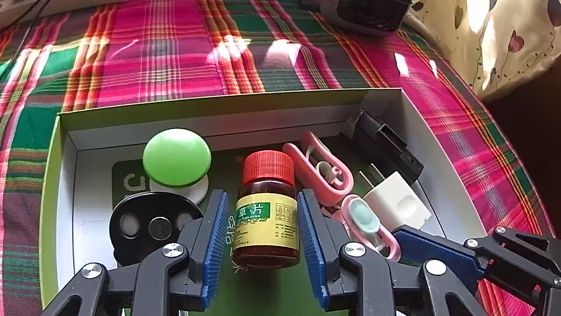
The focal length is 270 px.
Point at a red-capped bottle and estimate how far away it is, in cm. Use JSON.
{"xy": [266, 225], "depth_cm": 9.4}
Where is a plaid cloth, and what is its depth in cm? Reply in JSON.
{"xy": [195, 32], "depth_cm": 25.7}
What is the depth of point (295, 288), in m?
0.125
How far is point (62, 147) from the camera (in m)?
0.124
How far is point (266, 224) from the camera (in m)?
0.094
